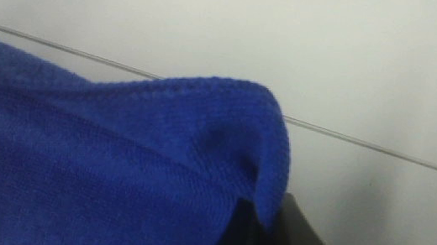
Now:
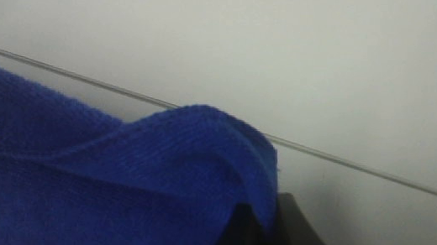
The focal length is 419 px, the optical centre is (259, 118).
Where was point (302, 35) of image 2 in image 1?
[339, 31]
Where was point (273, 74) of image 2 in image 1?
[312, 68]
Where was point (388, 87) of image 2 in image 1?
[420, 79]
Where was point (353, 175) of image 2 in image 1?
[386, 161]
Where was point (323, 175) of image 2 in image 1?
[359, 161]
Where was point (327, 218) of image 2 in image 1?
[363, 199]
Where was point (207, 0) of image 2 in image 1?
[249, 0]
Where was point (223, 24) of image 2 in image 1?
[265, 23]
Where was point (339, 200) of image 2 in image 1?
[373, 182]
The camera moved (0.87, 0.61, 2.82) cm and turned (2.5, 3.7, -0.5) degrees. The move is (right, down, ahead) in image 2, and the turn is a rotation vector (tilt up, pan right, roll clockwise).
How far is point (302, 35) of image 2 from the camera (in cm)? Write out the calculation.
Same point in image 1: (339, 31)
Lens distortion: small
With the camera's turn undone = (339, 31) rotated by (-2.5, -3.7, 0.5) degrees = (311, 51)
Shift in y = 51 - 35 = 16 px
Pixels from centre = 51 - 118 = -67 px
Depth = (focal length · move down - pixels from centre · move ahead) / shift = (419 · 0.61 - (-67) · 2.82) / 16 = (255.59 - (-188.94)) / 16 = 444.53 / 16 = 27.8 cm
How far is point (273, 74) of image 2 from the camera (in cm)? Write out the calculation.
Same point in image 1: (312, 68)
Lens distortion: small
With the camera's turn undone = (312, 68) rotated by (-2.5, -3.7, 0.5) degrees = (285, 87)
Shift in y = 87 - 74 = 13 px
Pixels from centre = 87 - 118 = -31 px
Depth = (focal length · move down - pixels from centre · move ahead) / shift = (419 · 0.61 - (-31) · 2.82) / 13 = (255.59 - (-87.42)) / 13 = 343.01 / 13 = 26.4 cm
